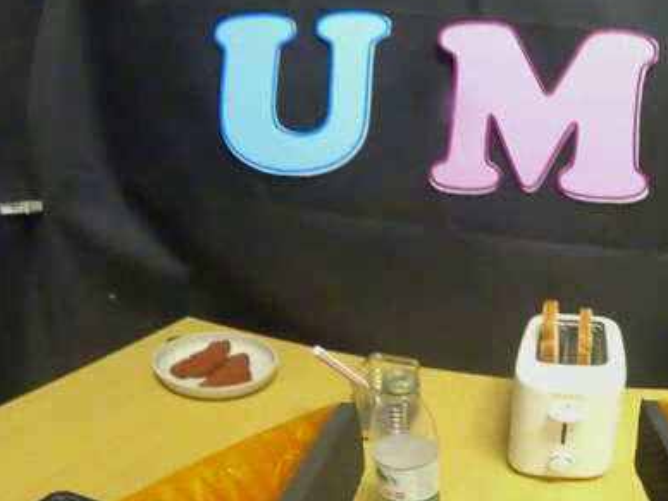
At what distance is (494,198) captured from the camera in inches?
32.73

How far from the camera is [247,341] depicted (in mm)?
954

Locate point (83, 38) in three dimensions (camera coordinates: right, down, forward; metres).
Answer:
(-0.597, -0.494, 1.094)

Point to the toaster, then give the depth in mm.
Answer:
[567, 398], 534 mm

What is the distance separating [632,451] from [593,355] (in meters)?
0.17

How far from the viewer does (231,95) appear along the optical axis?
38.06 inches

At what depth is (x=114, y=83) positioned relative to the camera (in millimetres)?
1078

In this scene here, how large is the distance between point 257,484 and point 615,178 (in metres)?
0.80

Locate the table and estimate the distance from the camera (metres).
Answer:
(114, 436), 0.692 metres

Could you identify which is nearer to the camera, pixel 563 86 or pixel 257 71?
pixel 563 86

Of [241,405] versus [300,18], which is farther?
[300,18]

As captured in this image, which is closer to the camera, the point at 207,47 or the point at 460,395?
the point at 460,395

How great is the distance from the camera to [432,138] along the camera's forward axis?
0.85 m

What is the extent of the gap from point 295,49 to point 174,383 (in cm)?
64.0

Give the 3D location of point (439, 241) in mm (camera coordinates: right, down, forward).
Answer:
(166, -15, 881)

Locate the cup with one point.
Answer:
[365,407]

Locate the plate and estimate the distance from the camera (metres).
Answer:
(216, 365), 0.858 metres

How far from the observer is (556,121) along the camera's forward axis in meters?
0.77

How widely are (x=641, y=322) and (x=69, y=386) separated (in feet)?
3.06

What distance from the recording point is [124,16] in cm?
103.5

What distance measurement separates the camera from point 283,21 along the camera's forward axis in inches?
35.54
